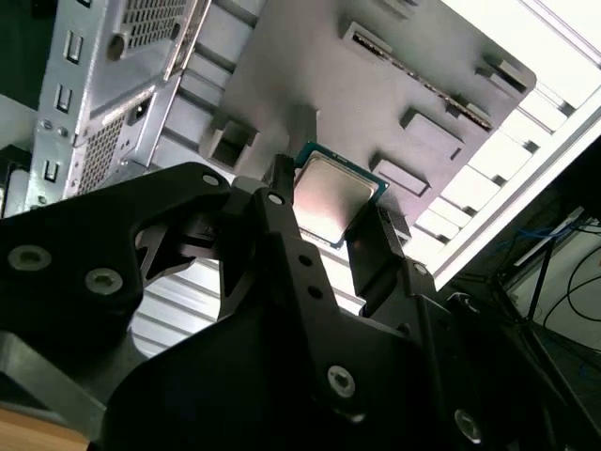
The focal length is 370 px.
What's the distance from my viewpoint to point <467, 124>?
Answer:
32 centimetres.
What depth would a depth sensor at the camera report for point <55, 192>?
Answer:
18 centimetres.
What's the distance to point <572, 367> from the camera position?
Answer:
161 centimetres.
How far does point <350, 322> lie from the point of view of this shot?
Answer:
8 centimetres.
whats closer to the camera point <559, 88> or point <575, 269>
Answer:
Point <559, 88>.
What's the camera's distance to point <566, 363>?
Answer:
159 centimetres.
